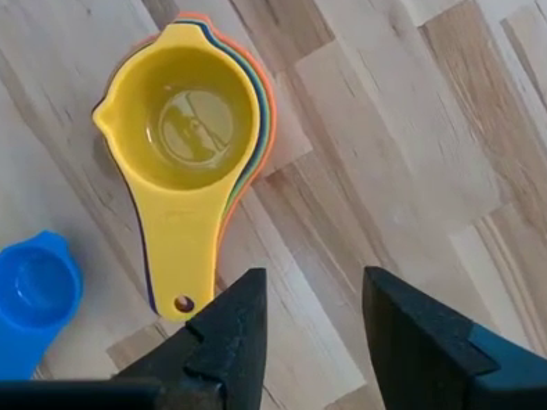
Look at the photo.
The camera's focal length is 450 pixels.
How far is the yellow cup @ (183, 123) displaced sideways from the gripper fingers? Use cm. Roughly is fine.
6 centimetres to the left
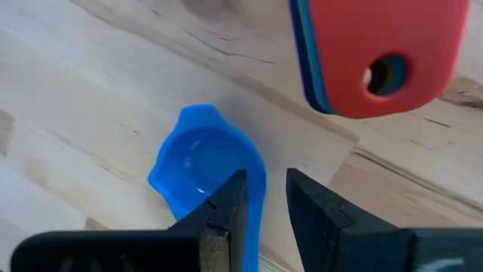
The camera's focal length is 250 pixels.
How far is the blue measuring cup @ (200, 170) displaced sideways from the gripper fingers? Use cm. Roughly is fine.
3 centimetres to the left
